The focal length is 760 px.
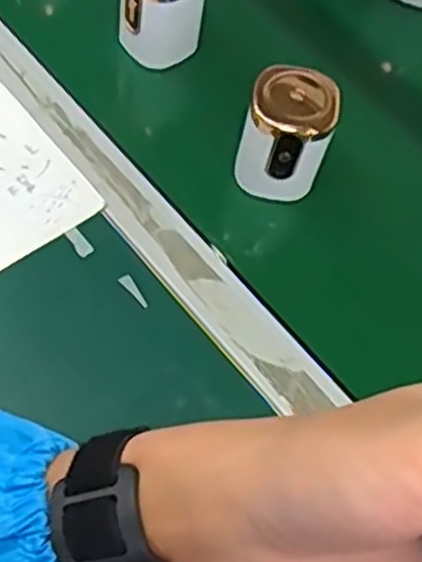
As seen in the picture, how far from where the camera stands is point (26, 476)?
0.836 ft

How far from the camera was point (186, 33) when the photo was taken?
1.880 ft

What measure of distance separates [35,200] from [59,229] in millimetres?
29

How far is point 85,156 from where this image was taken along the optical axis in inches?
20.72

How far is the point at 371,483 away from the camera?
0.603ft

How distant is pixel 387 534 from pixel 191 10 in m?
0.453

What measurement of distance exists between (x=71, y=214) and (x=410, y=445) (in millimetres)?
364

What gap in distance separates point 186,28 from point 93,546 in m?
0.429

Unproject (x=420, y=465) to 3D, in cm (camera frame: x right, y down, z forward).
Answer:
(4.7, 4.2, 17.6)

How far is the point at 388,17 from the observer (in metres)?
0.699

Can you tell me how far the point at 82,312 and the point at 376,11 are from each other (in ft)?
1.358

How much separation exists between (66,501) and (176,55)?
0.420 m

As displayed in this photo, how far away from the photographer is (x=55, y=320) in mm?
467

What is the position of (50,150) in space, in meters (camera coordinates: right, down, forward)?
(-0.112, -0.092, 0.527)

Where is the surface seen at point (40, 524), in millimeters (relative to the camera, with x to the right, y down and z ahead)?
(-57, 81, 246)

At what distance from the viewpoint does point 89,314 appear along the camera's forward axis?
47.2 centimetres

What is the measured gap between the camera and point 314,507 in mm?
194

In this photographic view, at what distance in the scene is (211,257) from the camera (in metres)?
0.504
